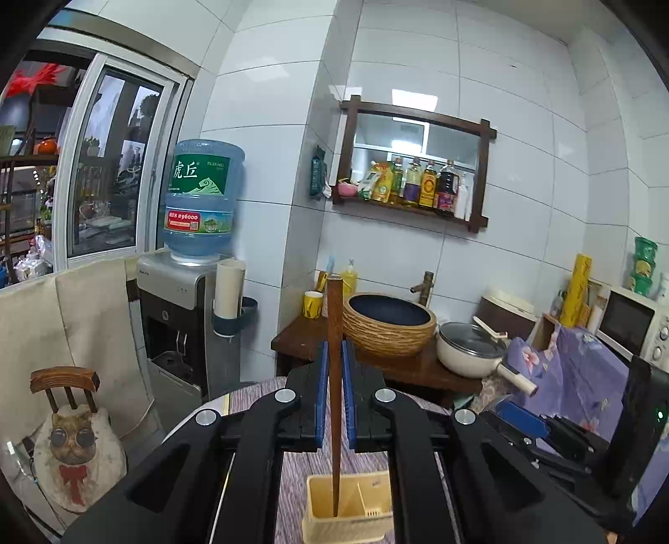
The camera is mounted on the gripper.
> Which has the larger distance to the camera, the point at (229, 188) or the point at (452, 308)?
The point at (452, 308), by depth.
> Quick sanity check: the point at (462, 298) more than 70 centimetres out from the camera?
Yes
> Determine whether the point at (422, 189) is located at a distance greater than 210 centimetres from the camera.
No
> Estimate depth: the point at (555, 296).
It's about 100.6 centimetres away.
